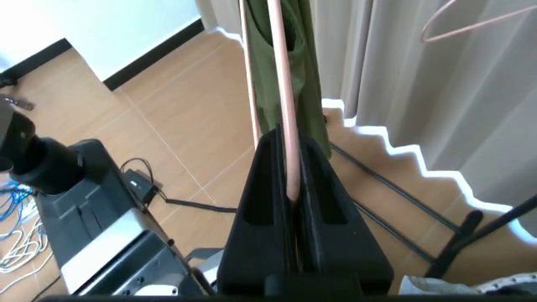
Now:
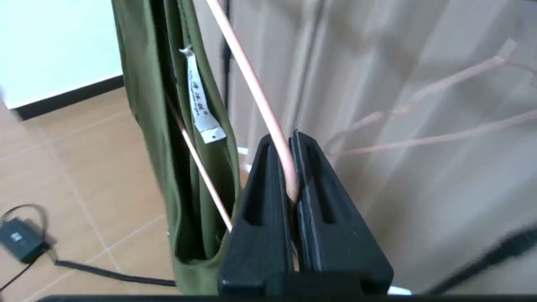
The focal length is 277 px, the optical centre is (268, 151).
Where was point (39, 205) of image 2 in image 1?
[142, 158]
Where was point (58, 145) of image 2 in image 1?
[143, 107]
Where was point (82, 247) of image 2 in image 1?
[183, 187]
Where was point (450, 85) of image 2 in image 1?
out of view
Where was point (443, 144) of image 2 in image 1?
out of view
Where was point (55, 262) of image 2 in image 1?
[166, 201]
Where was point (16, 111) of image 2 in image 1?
[104, 84]
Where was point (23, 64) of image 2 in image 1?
[100, 38]
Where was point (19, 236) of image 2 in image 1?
[136, 183]
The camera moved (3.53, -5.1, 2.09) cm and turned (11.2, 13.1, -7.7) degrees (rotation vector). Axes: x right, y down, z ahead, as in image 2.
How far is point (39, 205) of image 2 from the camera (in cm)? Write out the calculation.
In image 1: (142, 158)
Lens distortion: too large to triangulate
Depth by eye ≈ 119.3 cm
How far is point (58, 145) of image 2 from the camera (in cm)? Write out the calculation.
In image 1: (143, 107)
Lens distortion: small
Corrected for the turn = (143, 107) rotated by (-11.2, -13.1, 7.7) degrees = (65, 136)
Disparity in y = 136 − 145 = -9 px, too small to triangulate
Depth by eye ≈ 142.5 cm
